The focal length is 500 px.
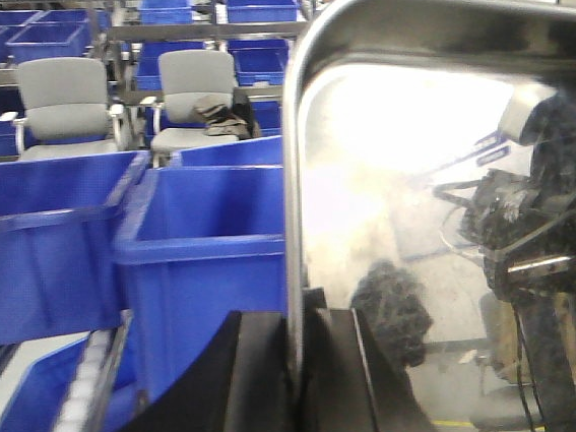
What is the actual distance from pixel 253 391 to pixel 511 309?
14.6 centimetres

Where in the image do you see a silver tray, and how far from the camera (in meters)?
[422,178], 0.171 meters

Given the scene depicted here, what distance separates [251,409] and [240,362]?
0.01 m

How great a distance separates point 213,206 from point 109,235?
0.757 ft

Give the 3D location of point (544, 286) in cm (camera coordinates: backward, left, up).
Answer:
(-20.3, -10.1, -2.8)

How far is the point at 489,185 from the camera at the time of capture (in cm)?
17.5

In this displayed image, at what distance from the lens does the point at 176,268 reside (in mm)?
474

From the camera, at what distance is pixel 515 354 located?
0.21 m

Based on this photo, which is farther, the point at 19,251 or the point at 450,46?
the point at 19,251

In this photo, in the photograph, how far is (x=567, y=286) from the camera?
0.671ft

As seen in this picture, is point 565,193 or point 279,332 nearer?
point 279,332

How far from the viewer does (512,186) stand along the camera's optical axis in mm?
179

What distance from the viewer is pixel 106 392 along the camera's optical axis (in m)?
0.59

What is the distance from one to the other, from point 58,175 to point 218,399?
0.90 m

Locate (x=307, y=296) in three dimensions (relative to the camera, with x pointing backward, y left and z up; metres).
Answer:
(-0.129, -0.005, -0.020)

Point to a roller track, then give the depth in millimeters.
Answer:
[77,411], 546 millimeters

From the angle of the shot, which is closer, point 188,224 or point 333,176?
point 333,176

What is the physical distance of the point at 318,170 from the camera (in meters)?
0.16

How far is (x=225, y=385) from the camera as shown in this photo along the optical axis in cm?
9.1
